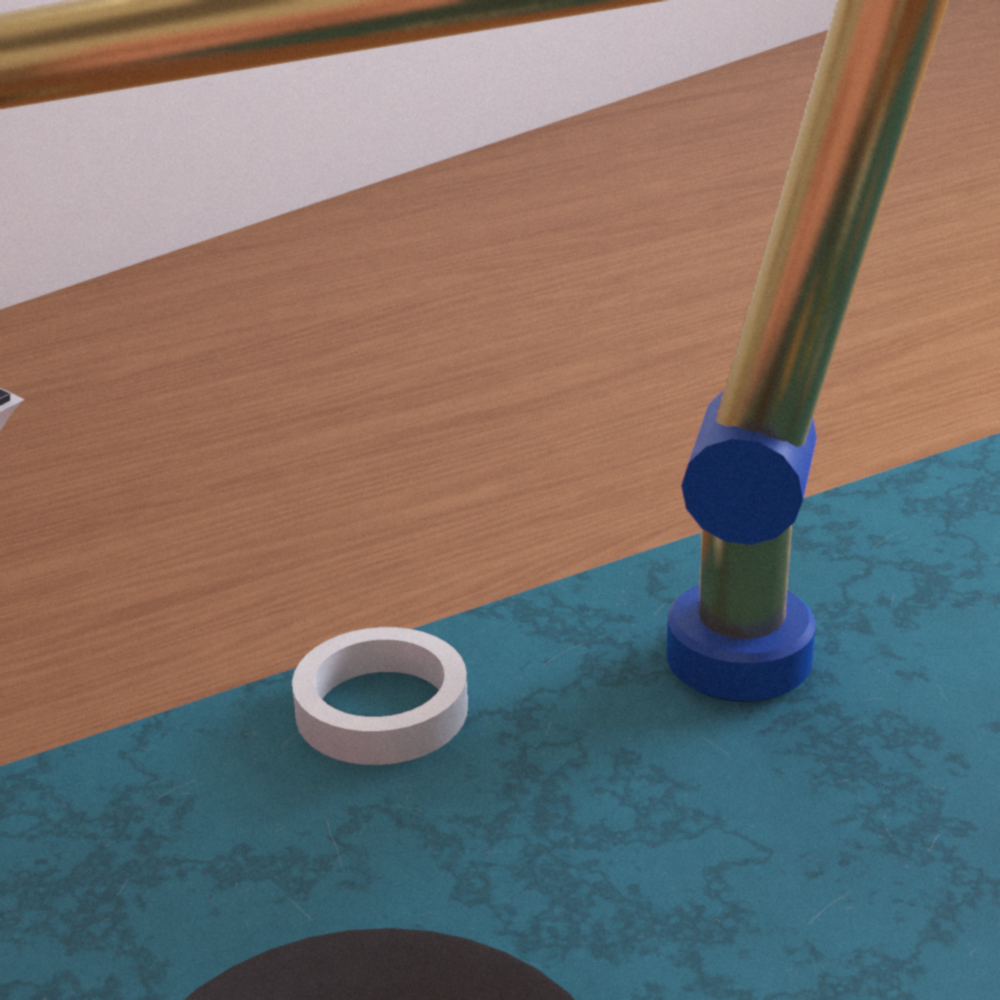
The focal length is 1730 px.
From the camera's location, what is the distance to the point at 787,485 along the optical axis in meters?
0.94

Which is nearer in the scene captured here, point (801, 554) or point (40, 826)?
point (40, 826)

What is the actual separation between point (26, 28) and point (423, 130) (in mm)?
2683

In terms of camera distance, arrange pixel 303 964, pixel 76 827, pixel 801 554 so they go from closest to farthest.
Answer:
pixel 303 964 → pixel 76 827 → pixel 801 554

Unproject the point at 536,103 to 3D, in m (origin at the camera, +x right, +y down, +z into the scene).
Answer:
(0.080, -0.865, 3.782)

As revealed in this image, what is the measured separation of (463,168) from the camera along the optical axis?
11.800 feet

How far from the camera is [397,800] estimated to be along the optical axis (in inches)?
37.42

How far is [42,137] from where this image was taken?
296.8cm

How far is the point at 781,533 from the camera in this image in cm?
96.0

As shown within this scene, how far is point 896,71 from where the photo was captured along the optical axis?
2.728 feet

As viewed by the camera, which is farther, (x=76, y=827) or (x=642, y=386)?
(x=642, y=386)

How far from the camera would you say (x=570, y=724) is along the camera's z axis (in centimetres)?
100.5

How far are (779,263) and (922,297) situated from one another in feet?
7.16

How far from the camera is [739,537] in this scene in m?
0.97

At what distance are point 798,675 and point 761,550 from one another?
0.09 meters

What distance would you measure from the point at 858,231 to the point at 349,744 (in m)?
0.39

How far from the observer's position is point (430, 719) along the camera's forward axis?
0.97 metres

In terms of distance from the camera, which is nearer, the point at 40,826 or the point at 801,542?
the point at 40,826

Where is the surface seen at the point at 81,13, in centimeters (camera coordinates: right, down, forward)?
(-22.5, -26.2, 93.4)

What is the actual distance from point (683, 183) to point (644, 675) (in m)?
2.57

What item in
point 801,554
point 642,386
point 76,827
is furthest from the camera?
point 642,386

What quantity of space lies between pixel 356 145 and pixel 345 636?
2554mm

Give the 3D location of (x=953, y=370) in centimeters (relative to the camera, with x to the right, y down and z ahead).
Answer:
(71.7, -20.5, 274.4)
